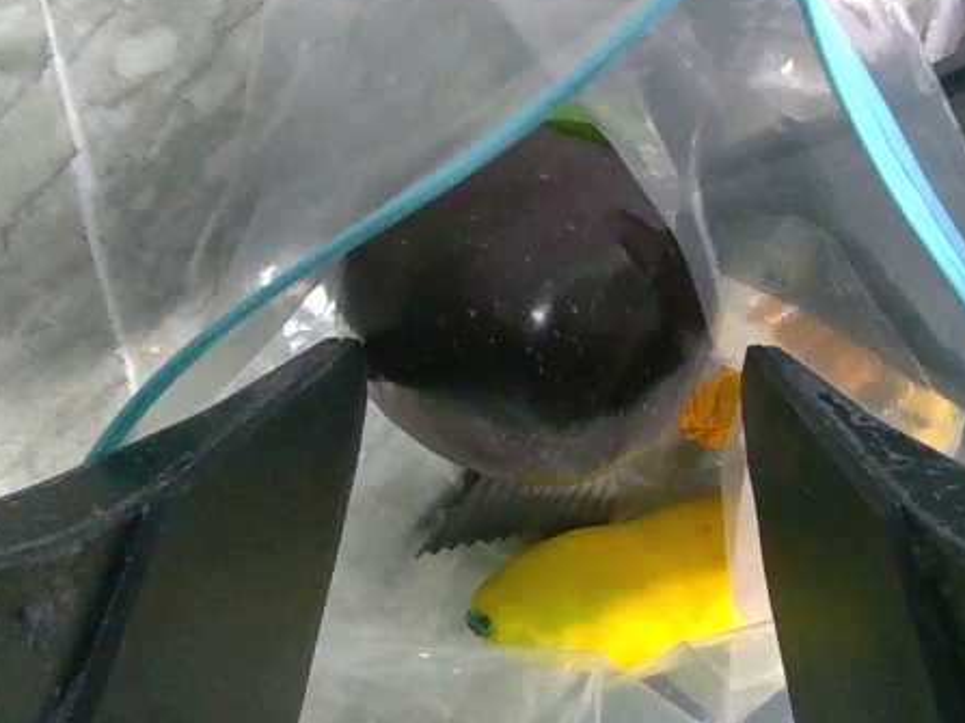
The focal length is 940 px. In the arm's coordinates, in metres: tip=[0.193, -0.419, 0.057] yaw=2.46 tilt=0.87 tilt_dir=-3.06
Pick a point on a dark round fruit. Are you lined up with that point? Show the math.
Dark round fruit: pixel (519, 303)
Where the gripper would land, going straight down: (550, 358)
Error right in the image ≈ -0.009 m
Error up in the image ≈ 0.014 m
Image right, in the arm's axes = (cos(yaw), sin(yaw)) = (cos(2.46), sin(2.46)) = (-0.777, 0.630)
Image up, in the arm's axes = (-sin(yaw), cos(yaw)) = (-0.630, -0.777)
Move = error right × image right + error up × image up = -0.009 × (-0.777, 0.630) + 0.014 × (-0.630, -0.777) = (-0.002, -0.017) m
New position = tip + move = (0.193, -0.419) + (-0.002, -0.017) = (0.191, -0.436) m
Length of the move = √((-0.002)² + (-0.017)²) = 0.017 m
Lined up (within 0.02 m)? 0.017 < 0.02, so yes
